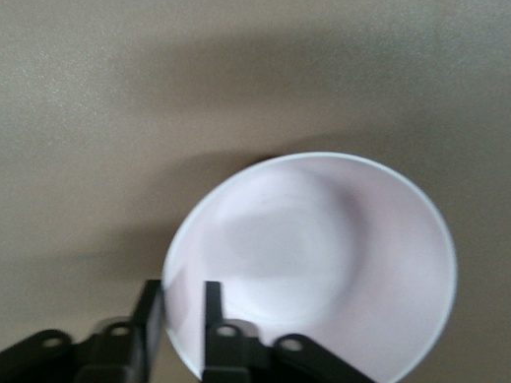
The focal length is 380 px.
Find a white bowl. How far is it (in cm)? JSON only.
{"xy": [325, 246], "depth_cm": 18.5}
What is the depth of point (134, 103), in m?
0.173
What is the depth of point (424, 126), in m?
0.179
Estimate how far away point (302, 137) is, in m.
0.179
